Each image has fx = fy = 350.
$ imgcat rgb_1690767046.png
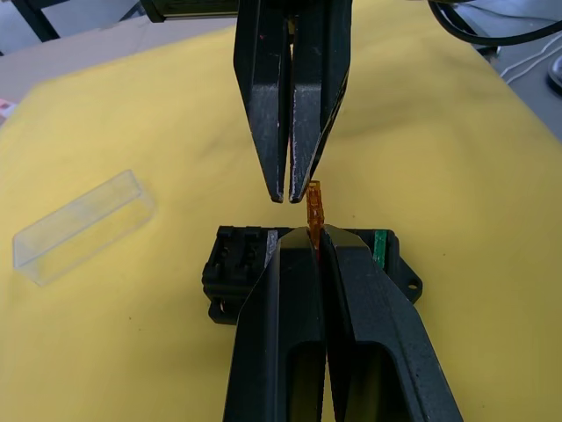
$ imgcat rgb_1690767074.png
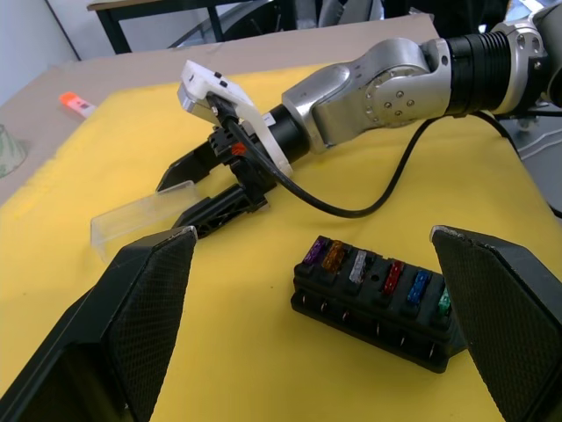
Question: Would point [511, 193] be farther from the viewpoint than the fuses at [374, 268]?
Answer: yes

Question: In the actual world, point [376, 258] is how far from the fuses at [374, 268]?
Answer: 0.7 centimeters

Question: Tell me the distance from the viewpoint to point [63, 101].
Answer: 54.4 centimeters

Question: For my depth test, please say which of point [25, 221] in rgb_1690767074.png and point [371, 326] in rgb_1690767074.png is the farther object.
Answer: point [25, 221] in rgb_1690767074.png

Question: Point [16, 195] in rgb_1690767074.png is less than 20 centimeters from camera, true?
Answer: no

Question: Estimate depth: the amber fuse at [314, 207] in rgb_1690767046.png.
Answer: 9.4 centimeters

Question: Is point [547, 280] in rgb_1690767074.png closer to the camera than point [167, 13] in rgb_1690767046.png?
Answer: yes

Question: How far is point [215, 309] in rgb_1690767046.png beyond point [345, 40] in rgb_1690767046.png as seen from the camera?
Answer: 8.2 centimeters

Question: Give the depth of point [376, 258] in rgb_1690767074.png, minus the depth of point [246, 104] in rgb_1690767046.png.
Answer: 10.7 centimeters

